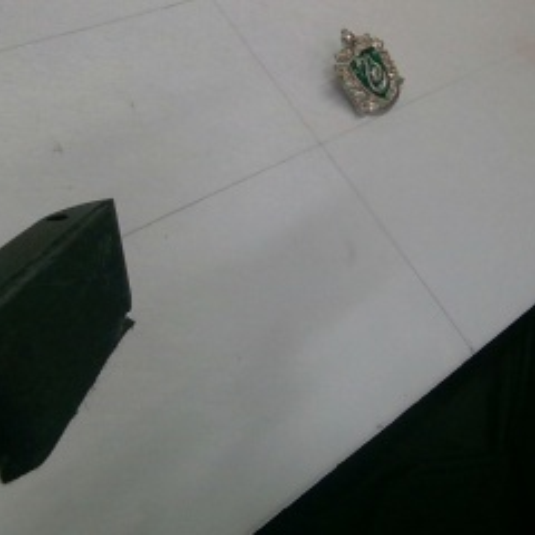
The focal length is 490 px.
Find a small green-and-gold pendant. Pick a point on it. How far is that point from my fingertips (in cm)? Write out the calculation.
Where the fingertips would meet: at (333, 246), depth ≈ 10.8 cm
Small green-and-gold pendant: at (368, 79), depth ≈ 22.0 cm
Forward = object depth - fingertip depth = 22.0 - 10.8 = 11.2 cm
Right of the fingertips ≈ 2.1 cm
Down from the fingertips ≈ -8.1 cm
Straight-line distance = sqrt(forward^2 + right^2 + down^2) = sqrt(11.2^2 + 2.1^2 + (-8.1)^2) = 14.0 cm
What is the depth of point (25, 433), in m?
0.068
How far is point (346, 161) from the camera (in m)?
0.211
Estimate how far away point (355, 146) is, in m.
0.215
